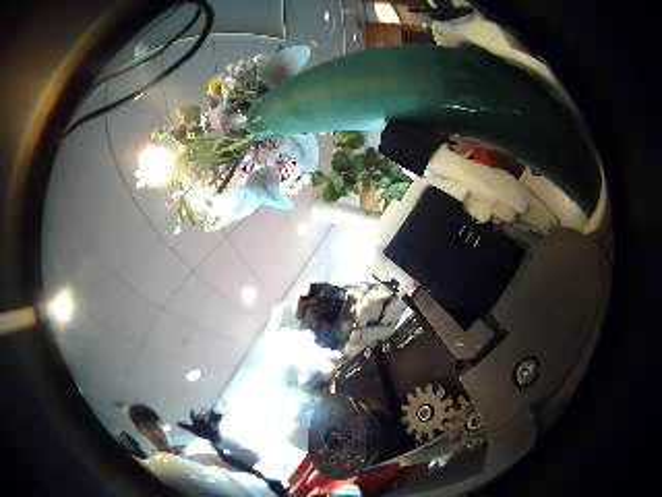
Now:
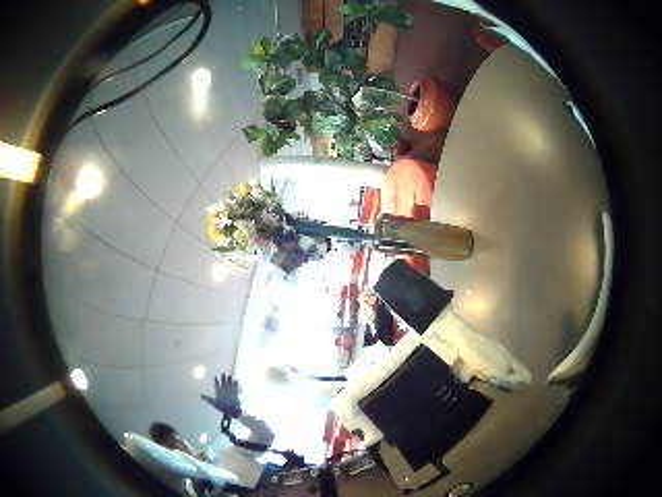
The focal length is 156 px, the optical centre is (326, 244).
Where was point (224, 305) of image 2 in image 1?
[241, 324]
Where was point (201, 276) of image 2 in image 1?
[230, 294]
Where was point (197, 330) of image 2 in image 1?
[207, 337]
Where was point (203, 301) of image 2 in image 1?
[224, 314]
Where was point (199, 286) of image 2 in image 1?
[225, 299]
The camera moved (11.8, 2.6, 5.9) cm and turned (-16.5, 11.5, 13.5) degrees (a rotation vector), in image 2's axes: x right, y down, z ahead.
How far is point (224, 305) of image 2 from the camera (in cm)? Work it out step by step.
Same point in image 1: (241, 324)
Lens distortion: too large to triangulate
Estimated depth ≈ 230.2 cm
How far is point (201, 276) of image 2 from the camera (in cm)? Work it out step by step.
Same point in image 1: (230, 294)
Lens distortion: too large to triangulate
Estimated depth ≈ 183.8 cm
